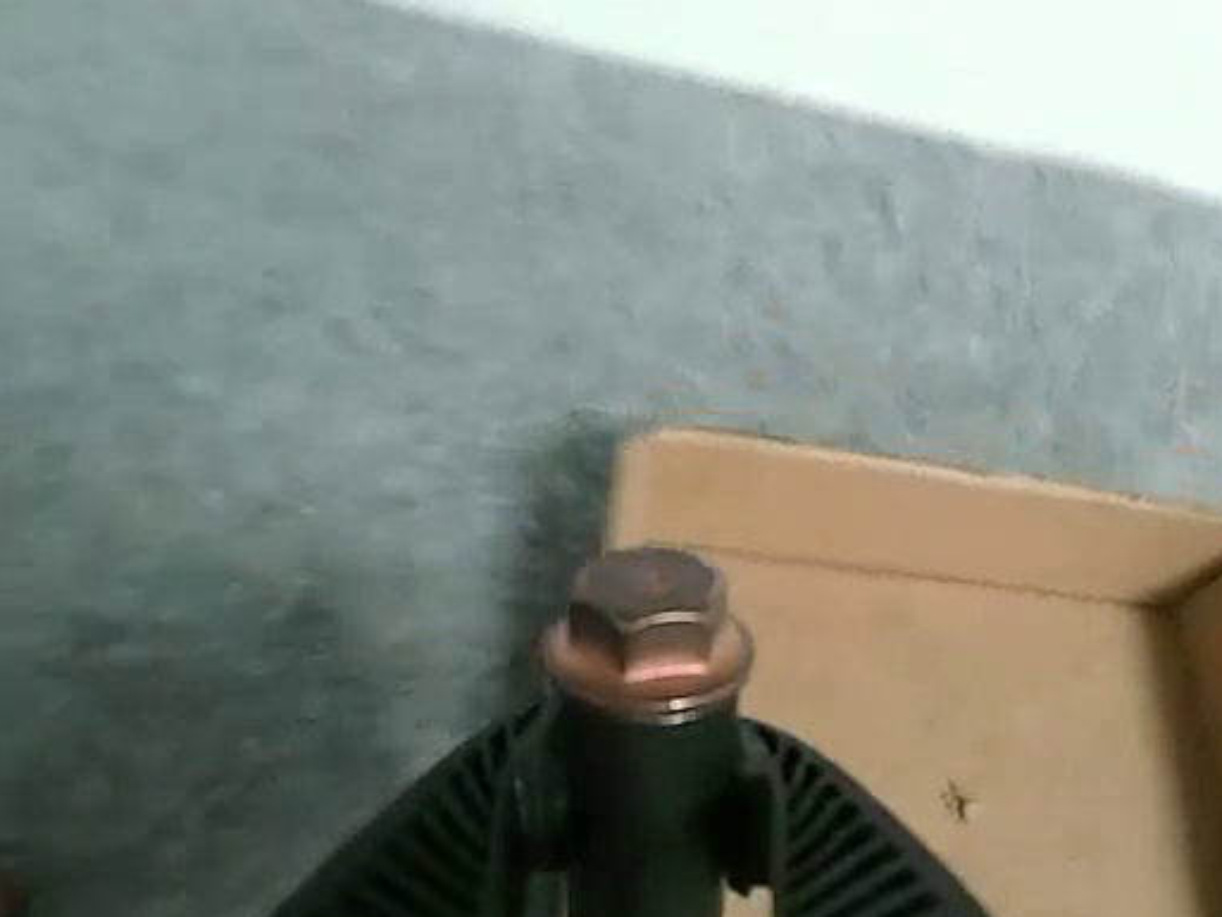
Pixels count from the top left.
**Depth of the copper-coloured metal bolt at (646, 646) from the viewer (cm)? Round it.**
Approximately 10 cm.

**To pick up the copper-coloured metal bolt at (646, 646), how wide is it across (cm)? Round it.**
Approximately 2 cm.

